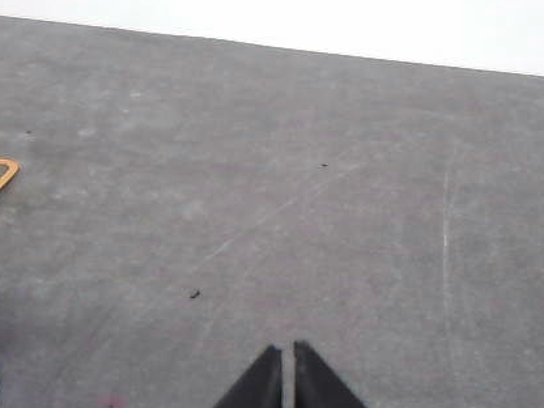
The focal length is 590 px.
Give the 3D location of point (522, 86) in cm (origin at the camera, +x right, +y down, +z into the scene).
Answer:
(28.3, -13.2, 66.8)

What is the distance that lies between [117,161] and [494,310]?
27.4 cm

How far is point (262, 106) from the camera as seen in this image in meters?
0.546

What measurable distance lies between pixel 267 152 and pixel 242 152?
0.78 inches

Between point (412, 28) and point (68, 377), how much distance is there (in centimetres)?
55.2

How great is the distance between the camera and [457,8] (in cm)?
65.5

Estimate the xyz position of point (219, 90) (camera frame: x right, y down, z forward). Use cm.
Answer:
(-5.0, -10.8, 56.8)

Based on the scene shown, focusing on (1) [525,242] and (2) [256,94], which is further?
(2) [256,94]

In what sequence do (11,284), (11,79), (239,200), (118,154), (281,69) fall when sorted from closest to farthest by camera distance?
(11,284), (239,200), (118,154), (11,79), (281,69)

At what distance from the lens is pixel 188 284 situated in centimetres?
32.2

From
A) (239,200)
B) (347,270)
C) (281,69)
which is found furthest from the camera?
(281,69)

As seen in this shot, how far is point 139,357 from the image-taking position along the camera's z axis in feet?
0.901

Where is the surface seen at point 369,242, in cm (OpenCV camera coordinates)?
(6.2, 2.4, 37.2)

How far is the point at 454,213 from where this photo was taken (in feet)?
1.353

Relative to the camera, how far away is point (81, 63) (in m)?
0.596

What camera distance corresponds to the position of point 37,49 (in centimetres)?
61.7

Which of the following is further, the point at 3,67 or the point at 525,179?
the point at 3,67

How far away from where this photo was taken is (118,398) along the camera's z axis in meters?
0.254

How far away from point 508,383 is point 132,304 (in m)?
0.190

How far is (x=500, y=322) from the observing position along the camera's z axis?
31.7 centimetres

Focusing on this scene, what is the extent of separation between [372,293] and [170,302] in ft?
0.363

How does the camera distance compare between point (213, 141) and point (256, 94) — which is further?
point (256, 94)

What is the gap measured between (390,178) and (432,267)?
110mm
